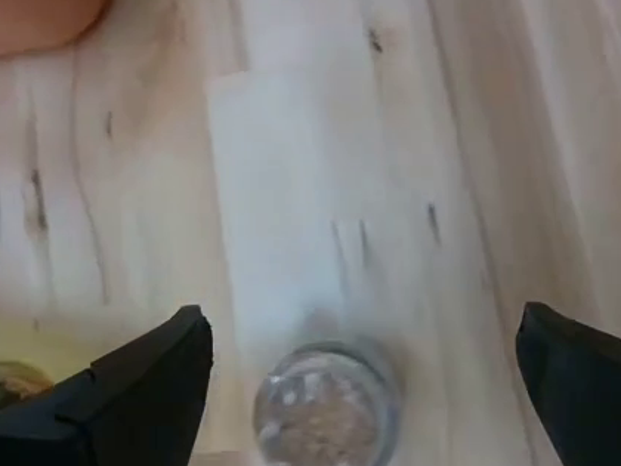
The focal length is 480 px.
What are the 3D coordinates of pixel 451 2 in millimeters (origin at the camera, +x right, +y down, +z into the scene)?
(55, -90, 188)

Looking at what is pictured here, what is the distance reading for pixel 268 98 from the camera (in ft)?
0.637

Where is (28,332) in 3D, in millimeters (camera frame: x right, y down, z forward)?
(-114, 40, 194)

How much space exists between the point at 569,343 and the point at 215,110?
15.8 cm

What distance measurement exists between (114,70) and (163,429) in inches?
6.87

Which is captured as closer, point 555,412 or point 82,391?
point 82,391

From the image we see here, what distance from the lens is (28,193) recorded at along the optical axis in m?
0.204

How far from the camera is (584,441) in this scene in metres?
0.080

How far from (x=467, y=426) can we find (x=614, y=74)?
0.138 m

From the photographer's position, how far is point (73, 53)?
21.2 centimetres

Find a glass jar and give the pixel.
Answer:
(324, 417)

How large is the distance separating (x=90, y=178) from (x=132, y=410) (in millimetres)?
155

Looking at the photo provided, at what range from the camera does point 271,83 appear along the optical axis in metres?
0.195

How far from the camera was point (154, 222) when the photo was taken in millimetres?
194

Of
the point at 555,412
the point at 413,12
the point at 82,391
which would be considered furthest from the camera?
the point at 413,12

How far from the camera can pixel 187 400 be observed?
88mm

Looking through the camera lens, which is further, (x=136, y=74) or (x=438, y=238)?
(x=136, y=74)

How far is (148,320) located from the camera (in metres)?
0.188
